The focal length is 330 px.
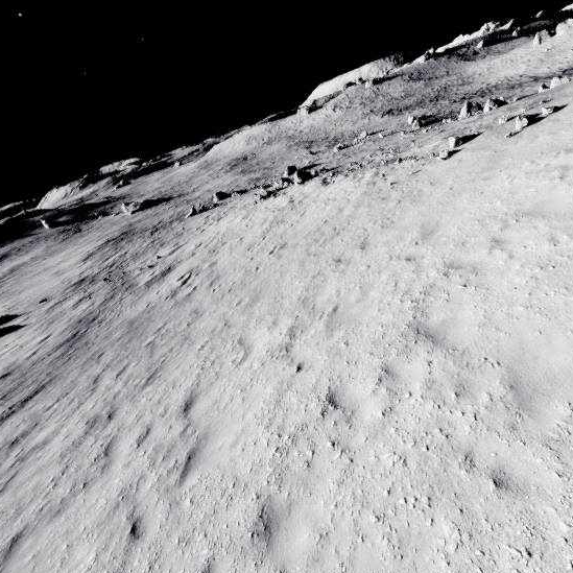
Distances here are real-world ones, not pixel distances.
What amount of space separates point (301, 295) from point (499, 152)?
874 cm

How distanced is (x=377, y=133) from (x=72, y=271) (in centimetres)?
4709

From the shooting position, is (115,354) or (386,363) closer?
(386,363)

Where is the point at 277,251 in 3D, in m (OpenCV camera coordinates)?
(-0.45, -1.66, 15.18)

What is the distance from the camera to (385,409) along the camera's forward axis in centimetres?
566

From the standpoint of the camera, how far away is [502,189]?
30.8 feet

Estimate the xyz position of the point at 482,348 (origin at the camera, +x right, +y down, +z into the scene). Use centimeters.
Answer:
(323, 100, 566)

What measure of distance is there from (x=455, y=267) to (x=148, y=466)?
8004mm

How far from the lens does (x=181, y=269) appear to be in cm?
1980

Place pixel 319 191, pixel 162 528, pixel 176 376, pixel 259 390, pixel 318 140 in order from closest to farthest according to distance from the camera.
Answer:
pixel 162 528, pixel 259 390, pixel 176 376, pixel 319 191, pixel 318 140

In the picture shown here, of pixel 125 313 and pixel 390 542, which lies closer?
pixel 390 542

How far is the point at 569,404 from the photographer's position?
438 centimetres

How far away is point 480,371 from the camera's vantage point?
5355mm

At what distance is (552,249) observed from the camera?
21.6 feet

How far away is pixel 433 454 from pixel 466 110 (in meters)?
35.7

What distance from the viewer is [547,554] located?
3466 millimetres

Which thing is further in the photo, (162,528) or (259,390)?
(259,390)

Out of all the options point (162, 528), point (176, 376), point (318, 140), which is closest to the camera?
point (162, 528)

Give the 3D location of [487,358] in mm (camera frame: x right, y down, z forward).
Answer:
(3191, 1127, 5464)

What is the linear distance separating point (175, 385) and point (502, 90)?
6286 centimetres

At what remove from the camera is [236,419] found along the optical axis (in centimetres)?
723

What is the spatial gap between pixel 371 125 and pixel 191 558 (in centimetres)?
7127

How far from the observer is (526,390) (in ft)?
15.7
